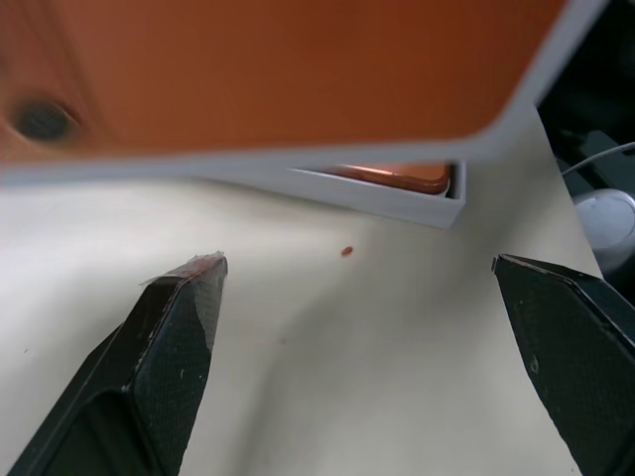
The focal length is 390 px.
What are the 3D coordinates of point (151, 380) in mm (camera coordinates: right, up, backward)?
(-26, -22, -61)

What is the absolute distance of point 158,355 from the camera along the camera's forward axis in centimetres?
6.3

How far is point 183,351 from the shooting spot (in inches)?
2.81

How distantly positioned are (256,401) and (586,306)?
4.31 inches

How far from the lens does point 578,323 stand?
0.227ft

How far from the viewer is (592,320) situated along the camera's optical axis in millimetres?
66

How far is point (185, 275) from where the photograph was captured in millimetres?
79

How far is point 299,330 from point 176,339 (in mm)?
93

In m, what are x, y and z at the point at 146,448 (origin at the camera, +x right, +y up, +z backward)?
(-0.027, -0.033, -0.061)

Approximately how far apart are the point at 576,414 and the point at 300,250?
129 mm

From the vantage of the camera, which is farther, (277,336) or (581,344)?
(277,336)

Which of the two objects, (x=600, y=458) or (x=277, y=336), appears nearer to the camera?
(x=600, y=458)

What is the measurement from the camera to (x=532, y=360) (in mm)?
85

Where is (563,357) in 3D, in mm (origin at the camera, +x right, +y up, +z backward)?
(46, -22, -74)

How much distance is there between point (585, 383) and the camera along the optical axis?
0.221ft

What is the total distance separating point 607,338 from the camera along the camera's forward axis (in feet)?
0.206

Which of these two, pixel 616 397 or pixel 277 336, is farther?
pixel 277 336

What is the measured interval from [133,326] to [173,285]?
0.011 m

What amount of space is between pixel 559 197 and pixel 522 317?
0.541 feet

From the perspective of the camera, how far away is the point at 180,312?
0.233 feet
